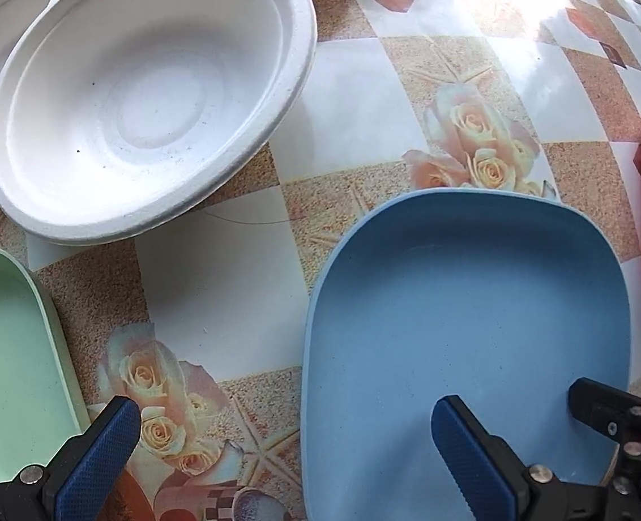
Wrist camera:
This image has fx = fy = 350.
> How far is it from the blue plate at column 458, row 355 over to the surface at column 185, row 63? (in inches) A rough figure will do.
It's about 7 in.
> Tell me: the surface at column 484, row 84 or the surface at column 98, row 33, which is nearer the camera?
The surface at column 98, row 33, by the look of it.
> how far away is the blue plate at column 458, row 355 from the camera in this shot
(in inches) A rough figure will do.
Its depth is about 5 in.
> Give me the direct distance from the surface at column 254, row 368 to the surface at column 467, row 29. (in inches) A rough figure will do.
That's roughly 8 in.
> 11 in — is the surface at column 206, row 293 closer than that to the camera? Yes or no?
Yes
> camera to the surface at column 254, row 368 distance pls
(in inches) A rough figure will do.
Close to 5 in.
> Give the range difference of the surface at column 467, row 29 relative to the surface at column 256, row 85. (in inches) A rough figure will do.
Looks like 1 in.
